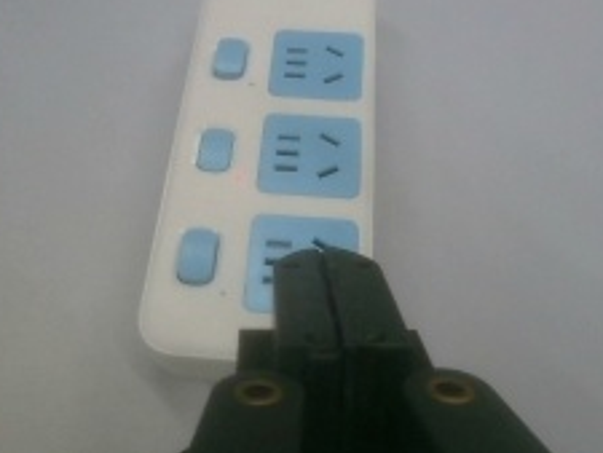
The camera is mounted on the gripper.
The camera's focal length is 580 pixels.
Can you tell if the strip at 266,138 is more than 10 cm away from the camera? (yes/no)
yes

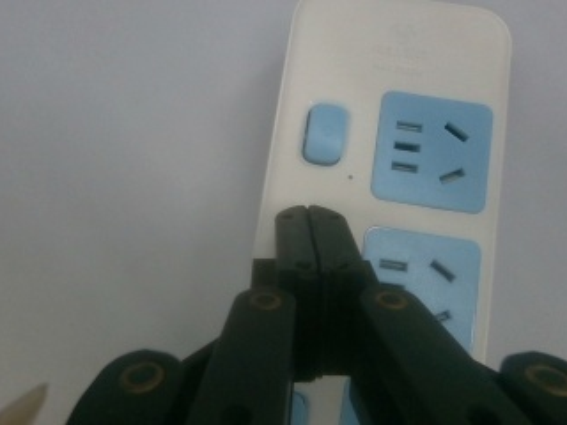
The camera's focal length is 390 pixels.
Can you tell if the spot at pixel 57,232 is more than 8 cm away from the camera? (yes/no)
yes

